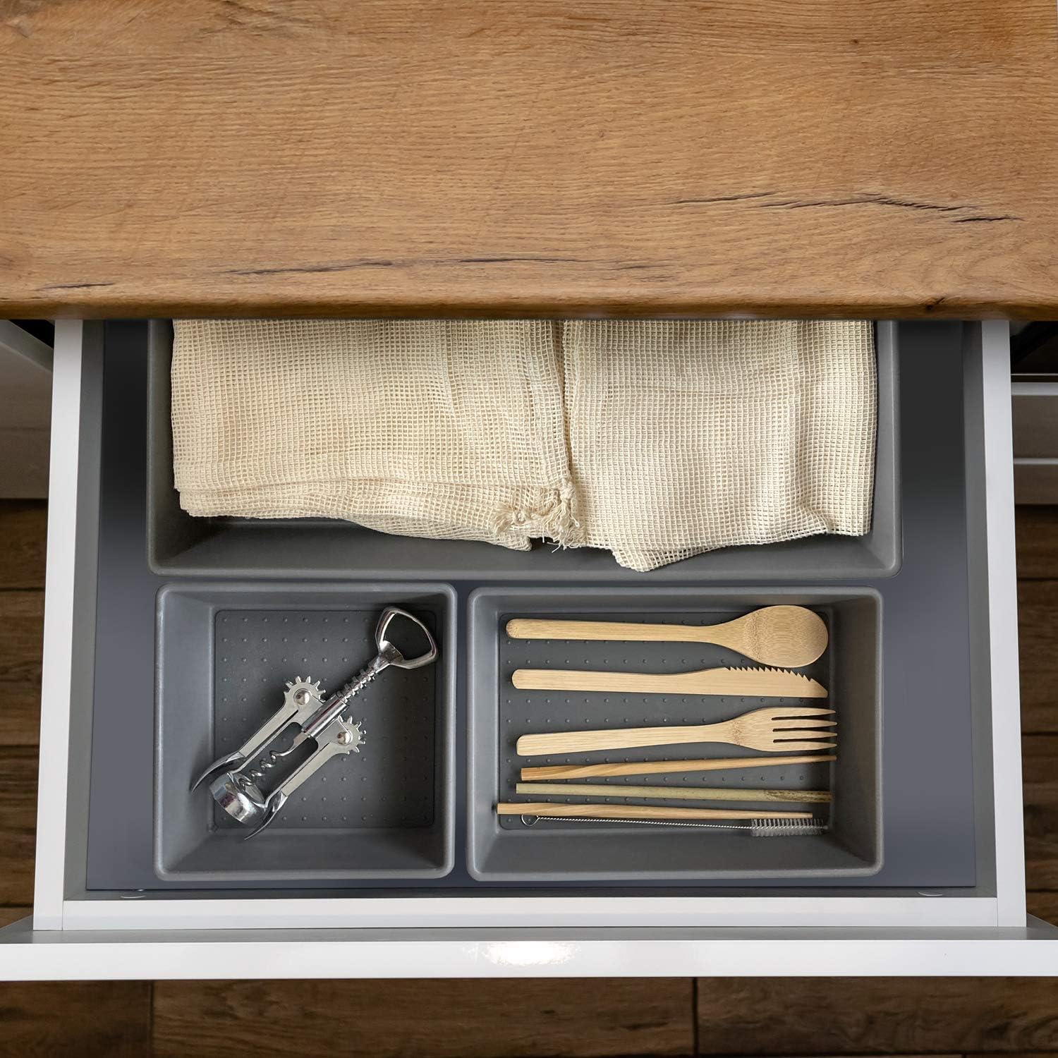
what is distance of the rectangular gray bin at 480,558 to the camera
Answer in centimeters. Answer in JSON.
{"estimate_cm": 76.7}

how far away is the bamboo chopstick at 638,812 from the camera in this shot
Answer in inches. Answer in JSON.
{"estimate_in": 32.9}

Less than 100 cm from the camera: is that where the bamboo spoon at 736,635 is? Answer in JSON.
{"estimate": true}

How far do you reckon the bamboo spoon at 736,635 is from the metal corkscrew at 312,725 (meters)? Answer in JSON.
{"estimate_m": 0.270}

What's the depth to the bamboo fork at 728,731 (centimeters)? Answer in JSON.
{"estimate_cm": 84.1}

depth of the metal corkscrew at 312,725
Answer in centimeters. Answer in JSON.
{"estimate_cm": 82.8}

